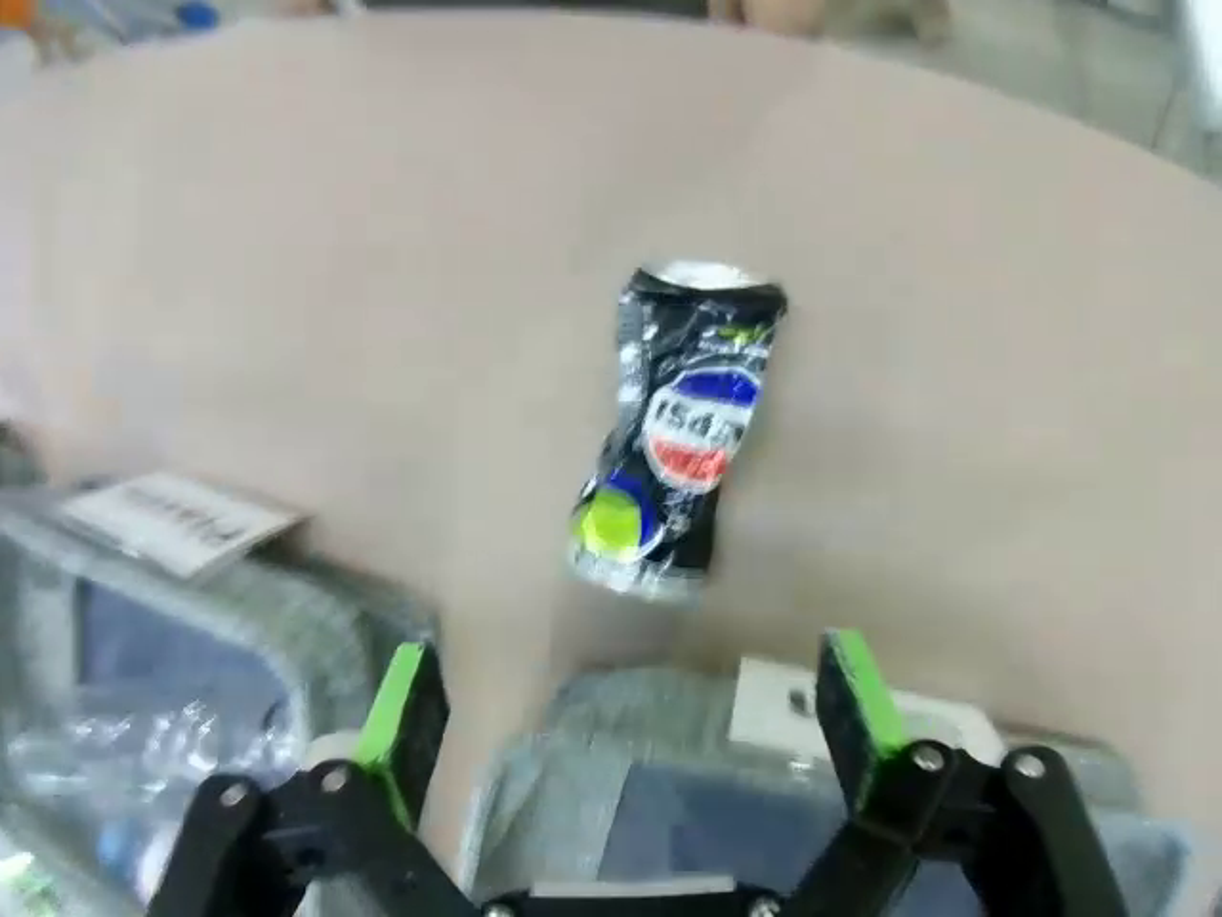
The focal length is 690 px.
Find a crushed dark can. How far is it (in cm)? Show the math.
Position in the image: (697, 319)
Opposite edges: (617, 591), (714, 265)
Size in pixels = √((714 - 617)² + (591 - 265)²) = 340 px
Actual size ≈ 13.0 cm
Depth = focal length · actual size / size in pixels = 690 · 13.0 / 340 = 26.4 cm
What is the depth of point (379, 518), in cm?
32.7
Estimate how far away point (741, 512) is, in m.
0.29
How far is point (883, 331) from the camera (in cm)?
28.7
